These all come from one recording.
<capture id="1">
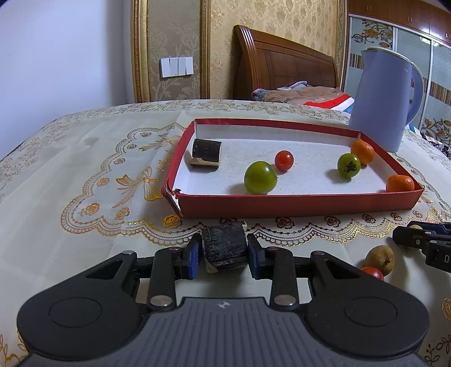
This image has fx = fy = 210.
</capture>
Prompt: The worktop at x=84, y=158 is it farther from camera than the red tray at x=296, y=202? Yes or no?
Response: yes

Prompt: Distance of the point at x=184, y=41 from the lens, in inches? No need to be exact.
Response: In camera coordinates, the point at x=184, y=41 has a depth of 32 inches.

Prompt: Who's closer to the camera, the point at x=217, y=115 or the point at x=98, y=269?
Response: In the depth comparison of the point at x=217, y=115 and the point at x=98, y=269, the closer one is the point at x=98, y=269.

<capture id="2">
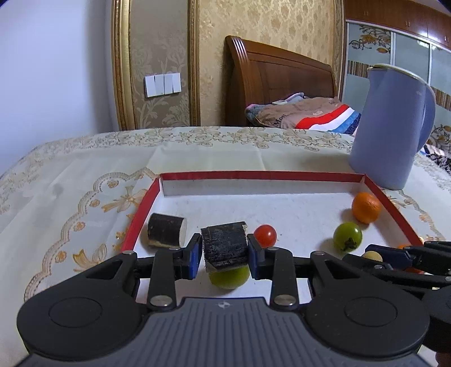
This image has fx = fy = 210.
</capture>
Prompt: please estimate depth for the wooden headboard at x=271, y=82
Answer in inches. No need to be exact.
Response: Measured from the camera, the wooden headboard at x=271, y=82 is 48 inches away.

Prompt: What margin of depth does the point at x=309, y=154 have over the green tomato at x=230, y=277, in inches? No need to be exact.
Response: Along the optical axis, the point at x=309, y=154 is offset behind the green tomato at x=230, y=277 by 11 inches.

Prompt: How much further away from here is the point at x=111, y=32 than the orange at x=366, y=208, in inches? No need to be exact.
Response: In this image, the point at x=111, y=32 is behind the orange at x=366, y=208 by roughly 12 inches.

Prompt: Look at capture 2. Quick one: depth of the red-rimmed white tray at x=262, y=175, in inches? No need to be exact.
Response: The estimated depth of the red-rimmed white tray at x=262, y=175 from the camera is 11 inches.

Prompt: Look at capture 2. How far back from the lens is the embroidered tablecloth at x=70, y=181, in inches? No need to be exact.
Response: The camera is separated from the embroidered tablecloth at x=70, y=181 by 13 inches.

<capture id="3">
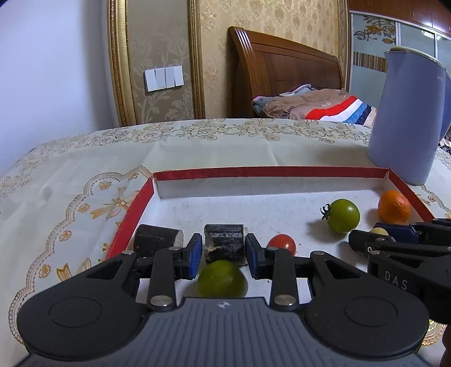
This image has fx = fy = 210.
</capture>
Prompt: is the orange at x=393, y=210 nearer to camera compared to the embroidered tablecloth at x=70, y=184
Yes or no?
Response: yes

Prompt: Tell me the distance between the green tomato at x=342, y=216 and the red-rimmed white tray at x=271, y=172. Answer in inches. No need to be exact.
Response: The red-rimmed white tray at x=271, y=172 lies at a distance from the green tomato at x=342, y=216 of about 4 inches.

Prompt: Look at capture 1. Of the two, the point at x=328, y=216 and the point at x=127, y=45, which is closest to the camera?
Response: For the point at x=328, y=216 versus the point at x=127, y=45, closer to the camera is the point at x=328, y=216.

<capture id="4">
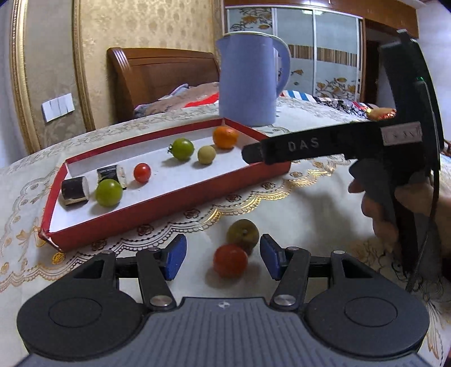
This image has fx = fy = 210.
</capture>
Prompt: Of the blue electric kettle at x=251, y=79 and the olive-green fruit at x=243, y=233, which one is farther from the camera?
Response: Between the olive-green fruit at x=243, y=233 and the blue electric kettle at x=251, y=79, the more distant from the lens is the blue electric kettle.

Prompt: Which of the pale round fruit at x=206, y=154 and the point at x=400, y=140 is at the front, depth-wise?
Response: Of the pale round fruit at x=206, y=154 and the point at x=400, y=140, the camera is closer to the point at x=400, y=140.

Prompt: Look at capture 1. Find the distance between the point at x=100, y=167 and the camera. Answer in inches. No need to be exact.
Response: The photo places the point at x=100, y=167 at a depth of 11 inches.

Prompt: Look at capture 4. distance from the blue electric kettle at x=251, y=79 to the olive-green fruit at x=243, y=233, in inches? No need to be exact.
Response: Measured in 3D, the distance from the blue electric kettle at x=251, y=79 to the olive-green fruit at x=243, y=233 is 15 inches.

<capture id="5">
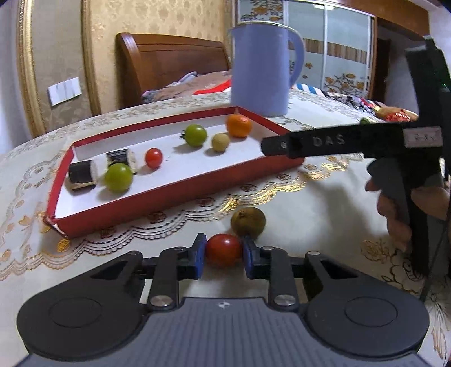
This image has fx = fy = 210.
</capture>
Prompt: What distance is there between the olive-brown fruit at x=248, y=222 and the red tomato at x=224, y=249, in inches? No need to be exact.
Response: The estimated distance from the red tomato at x=224, y=249 to the olive-brown fruit at x=248, y=222 is 2 inches.

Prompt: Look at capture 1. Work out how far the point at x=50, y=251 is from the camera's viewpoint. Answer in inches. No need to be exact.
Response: The point at x=50, y=251 is at a depth of 6 inches.

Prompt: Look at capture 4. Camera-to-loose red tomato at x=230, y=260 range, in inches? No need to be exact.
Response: From where the picture was taken, the loose red tomato at x=230, y=260 is about 6 inches away.

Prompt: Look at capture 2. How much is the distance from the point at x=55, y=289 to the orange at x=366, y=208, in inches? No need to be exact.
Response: distance from the point at x=55, y=289 to the orange at x=366, y=208 is roughly 12 inches

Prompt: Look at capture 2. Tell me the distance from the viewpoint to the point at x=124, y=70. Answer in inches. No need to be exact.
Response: The camera is separated from the point at x=124, y=70 by 26 inches.

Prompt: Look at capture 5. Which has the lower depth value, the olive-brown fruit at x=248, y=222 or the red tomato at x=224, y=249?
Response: Measured from the camera, the closer of the olive-brown fruit at x=248, y=222 and the red tomato at x=224, y=249 is the red tomato.

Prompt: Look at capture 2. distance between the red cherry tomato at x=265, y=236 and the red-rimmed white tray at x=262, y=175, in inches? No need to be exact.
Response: Going straight from the red cherry tomato at x=265, y=236 to the red-rimmed white tray at x=262, y=175 covers 4 inches.

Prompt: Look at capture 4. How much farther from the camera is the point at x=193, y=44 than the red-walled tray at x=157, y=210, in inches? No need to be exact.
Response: The point at x=193, y=44 sits deeper in the scene than the red-walled tray at x=157, y=210, by 68 inches.

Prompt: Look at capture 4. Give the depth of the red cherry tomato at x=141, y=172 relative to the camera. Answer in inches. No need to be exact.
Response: The depth of the red cherry tomato at x=141, y=172 is 11 inches.

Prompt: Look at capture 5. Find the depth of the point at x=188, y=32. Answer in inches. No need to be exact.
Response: From the lens, the point at x=188, y=32 is about 63 inches away.

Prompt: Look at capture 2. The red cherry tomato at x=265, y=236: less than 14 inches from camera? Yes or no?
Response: yes

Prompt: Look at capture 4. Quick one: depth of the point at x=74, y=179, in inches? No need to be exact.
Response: The point at x=74, y=179 sits 9 inches from the camera.

